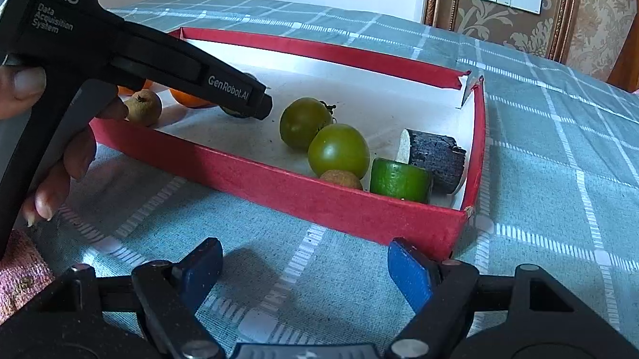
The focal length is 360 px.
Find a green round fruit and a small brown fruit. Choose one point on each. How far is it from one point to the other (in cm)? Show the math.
Green round fruit: pixel (339, 148), depth ≈ 19.6 cm
Small brown fruit: pixel (146, 107), depth ≈ 24.2 cm
Difference across the image ≈ 13.9 cm
Depth difference = 24.2 − 19.6 = 4.6 cm
Straight-line distance = √(difference across the image² + depth difference²) = √(13.9² + 4.6²) = 14.6 cm
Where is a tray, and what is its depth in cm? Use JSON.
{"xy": [379, 94], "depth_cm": 31.3}
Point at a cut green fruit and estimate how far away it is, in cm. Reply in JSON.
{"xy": [395, 180], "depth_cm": 16.5}
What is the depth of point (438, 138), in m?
0.195
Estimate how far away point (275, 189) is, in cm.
17.7
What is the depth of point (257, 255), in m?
0.167
